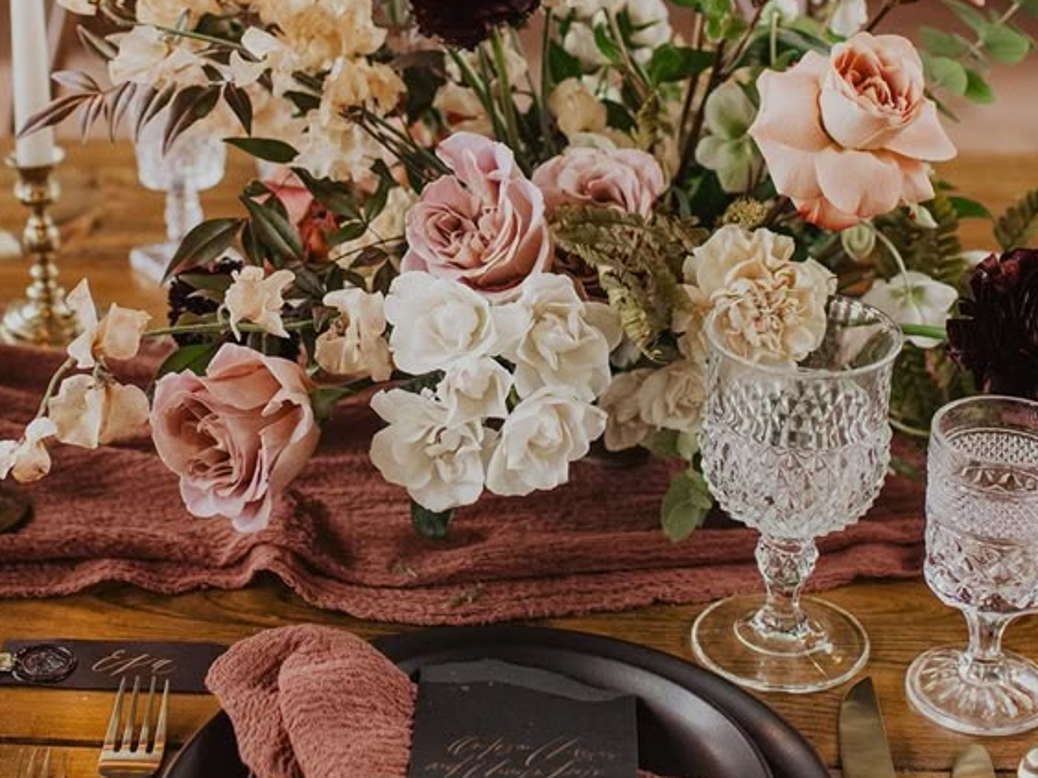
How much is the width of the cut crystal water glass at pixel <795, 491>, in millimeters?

75 millimeters

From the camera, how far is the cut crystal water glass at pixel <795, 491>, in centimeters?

132.9 centimeters

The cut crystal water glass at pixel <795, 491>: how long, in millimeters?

179 millimeters

